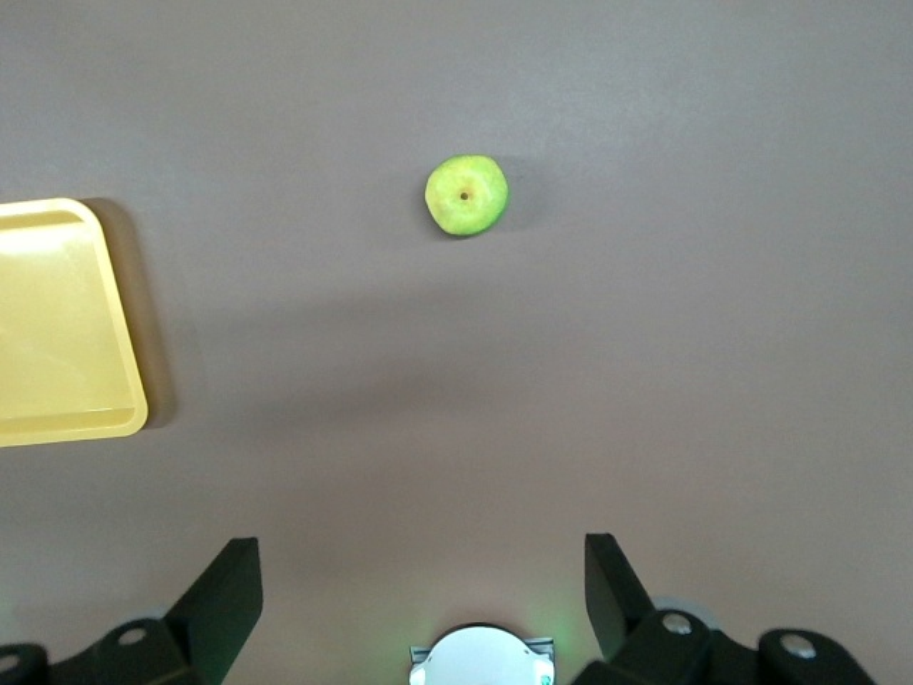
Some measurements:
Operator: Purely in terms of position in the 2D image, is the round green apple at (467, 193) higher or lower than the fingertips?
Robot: higher
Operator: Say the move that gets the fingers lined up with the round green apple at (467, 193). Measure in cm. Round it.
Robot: 2 right / 16 up
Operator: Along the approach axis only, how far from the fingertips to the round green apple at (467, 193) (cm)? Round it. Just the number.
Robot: 36
